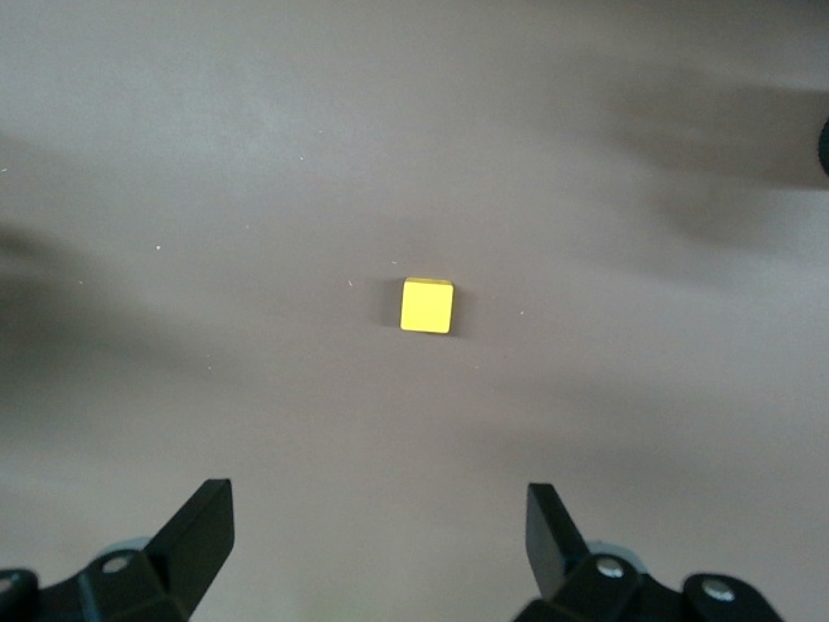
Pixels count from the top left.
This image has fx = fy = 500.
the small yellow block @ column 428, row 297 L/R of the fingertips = Right
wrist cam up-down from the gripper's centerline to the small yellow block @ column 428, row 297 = Up by 4cm
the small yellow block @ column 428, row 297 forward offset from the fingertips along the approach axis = 35cm
